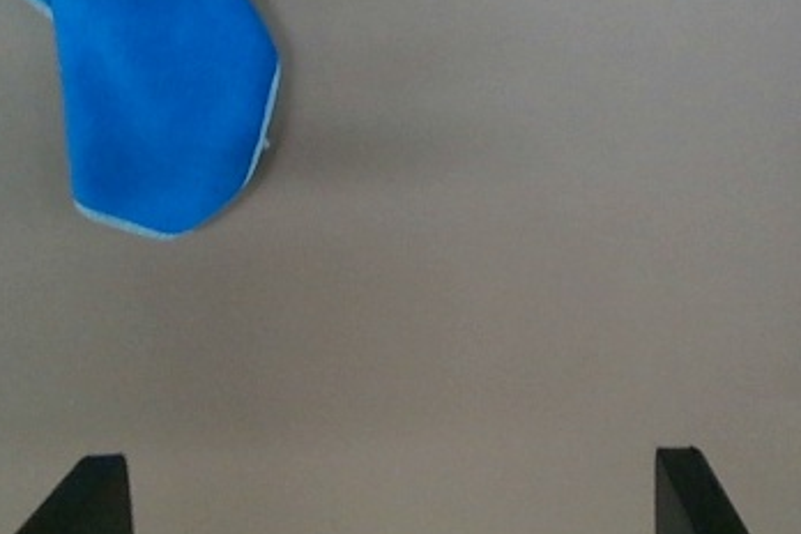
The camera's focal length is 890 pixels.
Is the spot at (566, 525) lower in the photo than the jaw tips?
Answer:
yes
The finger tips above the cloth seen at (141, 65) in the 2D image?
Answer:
no
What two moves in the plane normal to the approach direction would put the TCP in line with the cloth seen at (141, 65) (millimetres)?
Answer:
165 left and 62 up
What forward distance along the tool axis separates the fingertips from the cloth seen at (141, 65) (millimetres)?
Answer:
352
